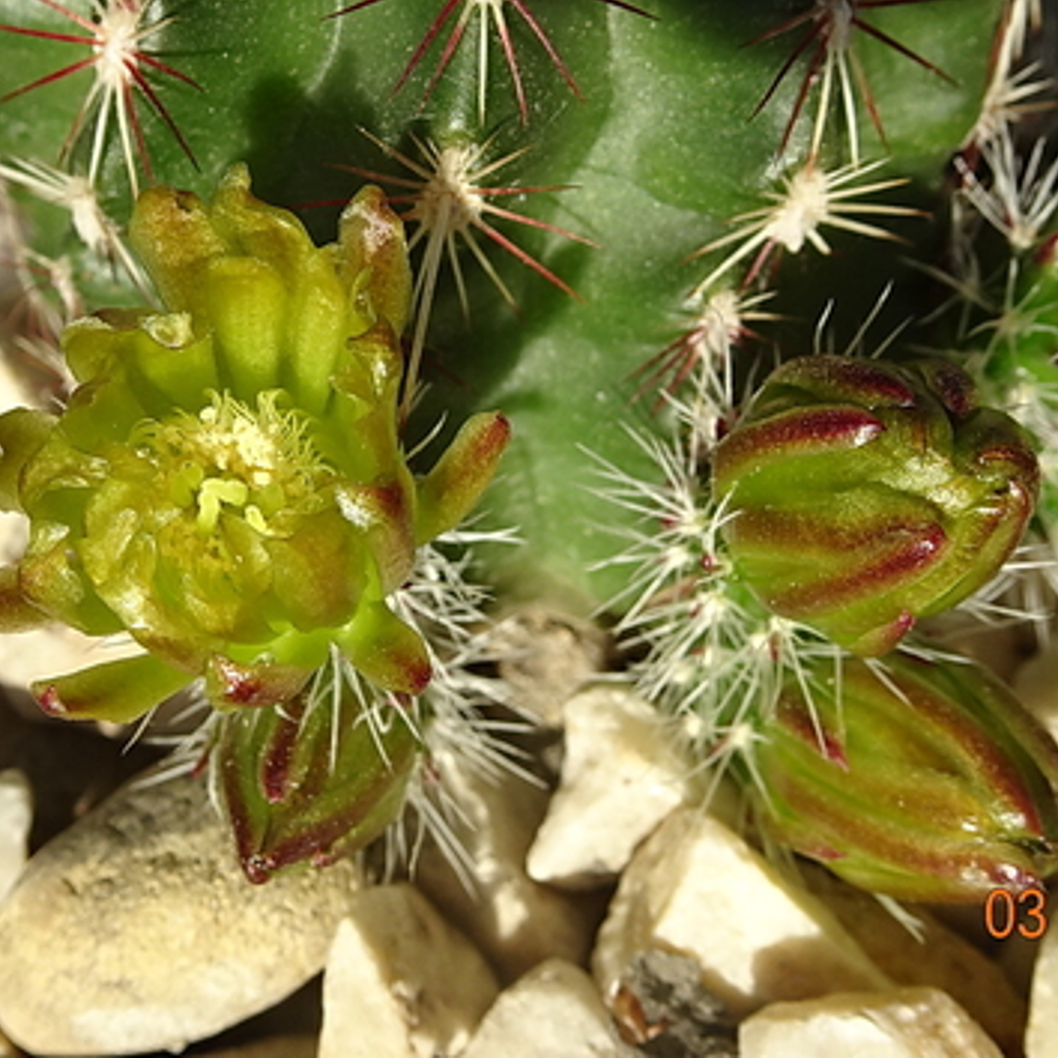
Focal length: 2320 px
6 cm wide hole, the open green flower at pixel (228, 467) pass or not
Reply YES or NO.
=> YES
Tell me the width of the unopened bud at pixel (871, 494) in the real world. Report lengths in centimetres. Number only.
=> 1.3
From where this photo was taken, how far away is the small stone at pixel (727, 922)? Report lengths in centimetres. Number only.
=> 11.2
